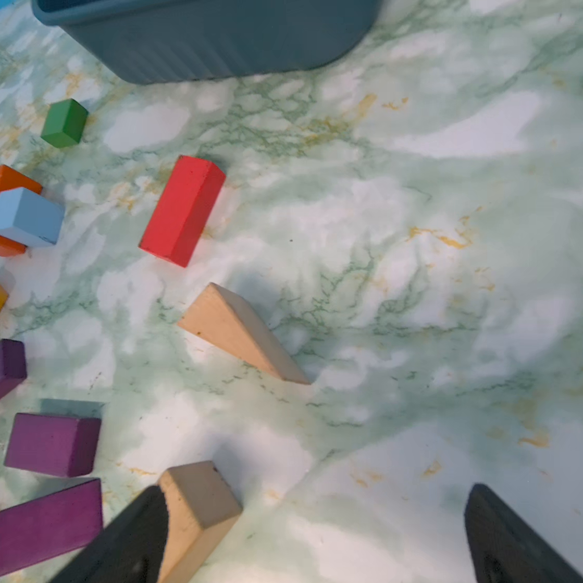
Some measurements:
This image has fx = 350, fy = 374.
Operator: you're the gripper. is the purple bar at x=52, y=444 less than 7 centimeters from your fingertips? (yes/no)
Robot: no
Operator: Measure the gap from the fingertips to the purple brick at x=56, y=524. (Unit: cm) Number only.
Robot: 16.9
Operator: Whether the dark blue-grey plastic storage bin at x=157, y=40 is to the gripper's right. (yes/no)
Robot: no
Operator: Tell me how much farther the gripper must advance to line up with the dark blue-grey plastic storage bin at x=157, y=40. (Unit: cm) Number only.
Robot: 19.7
